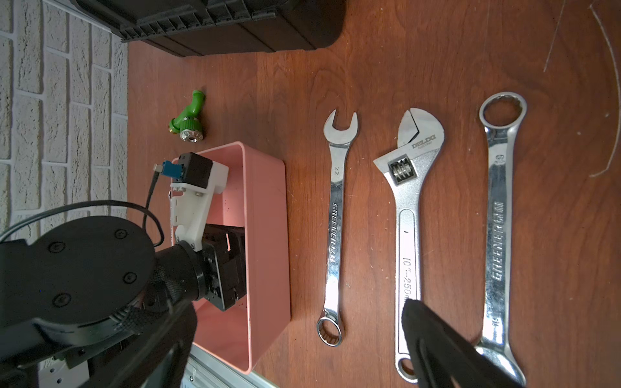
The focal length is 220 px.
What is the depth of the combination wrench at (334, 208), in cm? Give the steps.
Physical size ~ 23.7 cm
Opposite edges: (325, 343), (340, 130)
Size in the image = sqrt((340 - 325)**2 + (343 - 130)**2) = 214 px
Distance from the camera = focal length * physical size / size in the image = 220 * 23.7 / 214 = 24.4 cm
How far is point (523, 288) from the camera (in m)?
0.170
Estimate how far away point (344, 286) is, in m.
0.253
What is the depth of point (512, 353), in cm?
17.3
